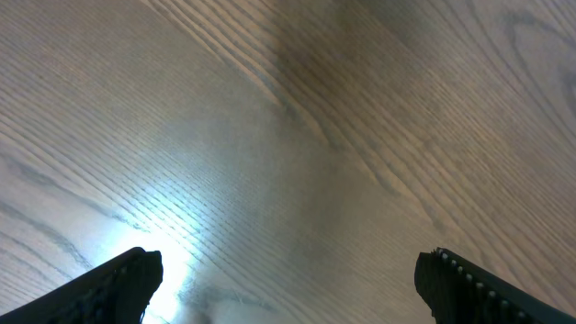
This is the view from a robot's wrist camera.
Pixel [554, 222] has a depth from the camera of 38.1 cm.
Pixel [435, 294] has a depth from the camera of 9.5 cm.
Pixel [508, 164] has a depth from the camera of 36.3 cm.
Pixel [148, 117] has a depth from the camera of 29.5 cm.
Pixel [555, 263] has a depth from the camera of 38.6 cm.
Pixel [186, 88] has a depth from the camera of 29.9 cm.
